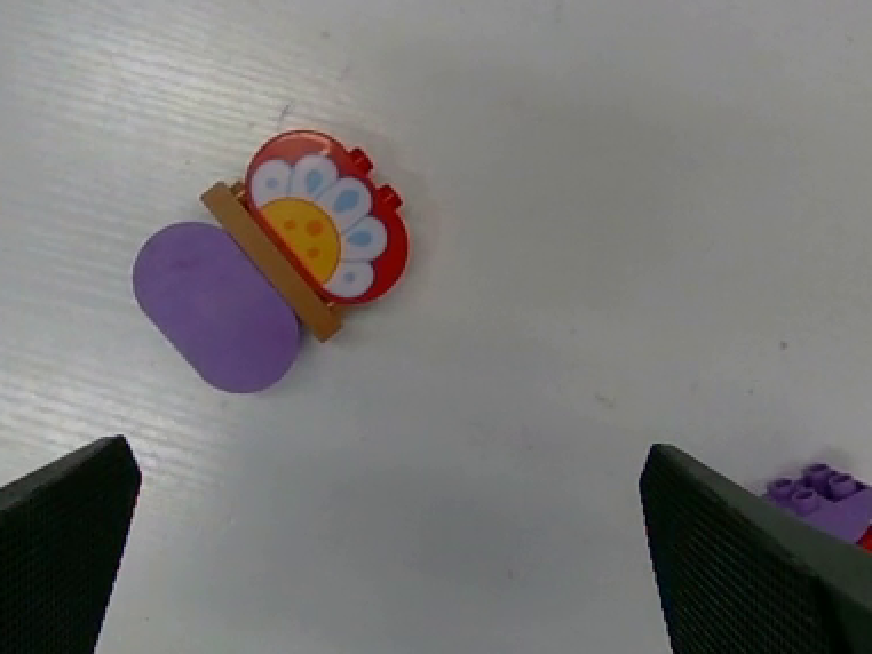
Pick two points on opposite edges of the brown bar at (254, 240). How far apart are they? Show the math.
Physical size ≈ 6.3 cm
Endpoints: (211, 190), (333, 332)
Size in pixels = √((333 - 211)² + (332 - 190)²) = 187 px
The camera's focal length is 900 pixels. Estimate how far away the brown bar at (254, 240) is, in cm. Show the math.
Distance = focal length · physical size / size in pixels = 900 · 6.3 / 187 = 30.3 cm
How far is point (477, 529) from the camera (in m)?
0.354
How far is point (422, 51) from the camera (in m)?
0.329
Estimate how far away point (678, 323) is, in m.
0.354
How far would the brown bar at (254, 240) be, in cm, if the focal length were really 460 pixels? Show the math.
Distance = focal length · physical size / size in pixels = 460 · 6.3 / 187 = 15.5 cm
